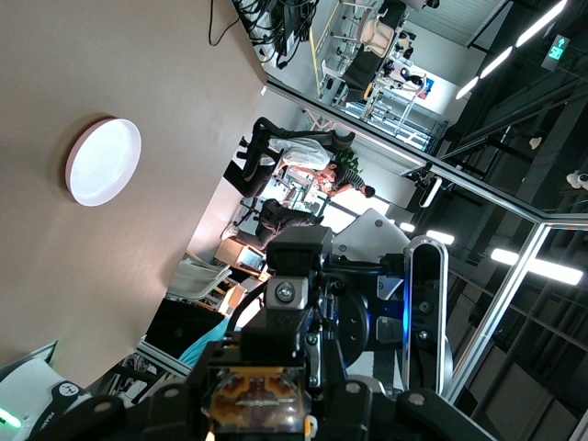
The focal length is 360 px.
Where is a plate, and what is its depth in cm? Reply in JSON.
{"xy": [103, 160], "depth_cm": 68.2}
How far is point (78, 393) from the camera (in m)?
0.724
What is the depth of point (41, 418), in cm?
66.4
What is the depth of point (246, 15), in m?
0.920
